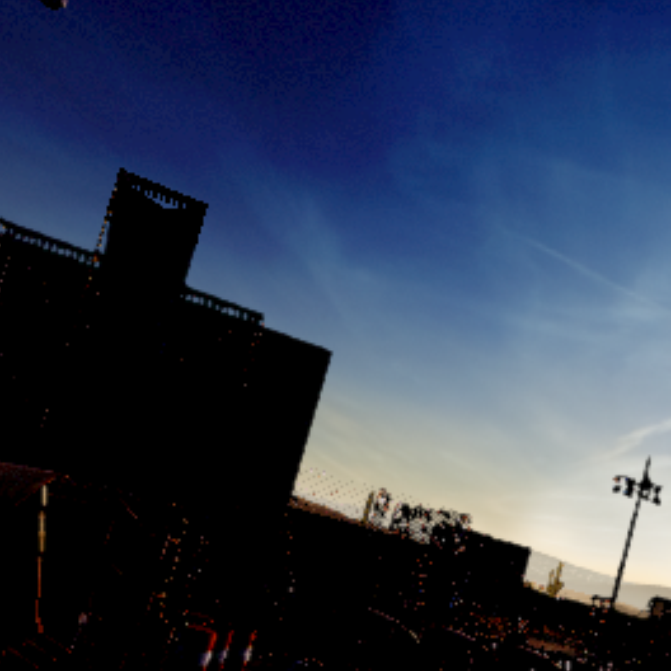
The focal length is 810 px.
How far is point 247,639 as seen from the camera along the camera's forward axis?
14.1 metres

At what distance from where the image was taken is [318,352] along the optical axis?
4254 centimetres

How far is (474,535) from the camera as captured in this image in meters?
48.9

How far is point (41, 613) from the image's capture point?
11.4m

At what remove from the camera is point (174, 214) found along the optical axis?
3958 centimetres
